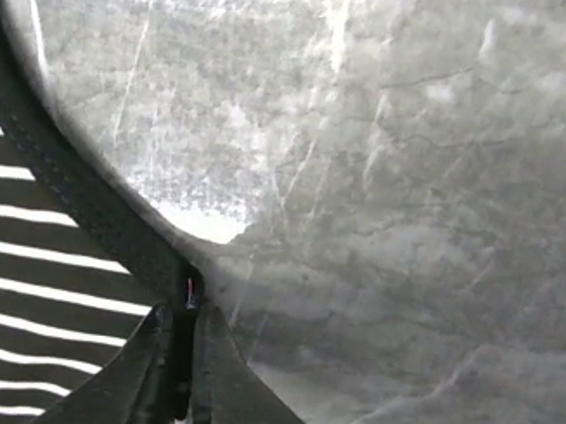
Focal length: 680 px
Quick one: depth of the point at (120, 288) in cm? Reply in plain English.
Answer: Maybe 15.1 cm.
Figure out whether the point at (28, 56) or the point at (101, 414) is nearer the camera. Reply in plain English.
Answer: Pretty sure it's the point at (101, 414).
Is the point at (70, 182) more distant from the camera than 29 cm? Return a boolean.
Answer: false
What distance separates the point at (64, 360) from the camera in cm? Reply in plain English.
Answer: Estimated at 16.4 cm.
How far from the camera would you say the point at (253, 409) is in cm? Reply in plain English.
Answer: 8.7 cm, roughly.
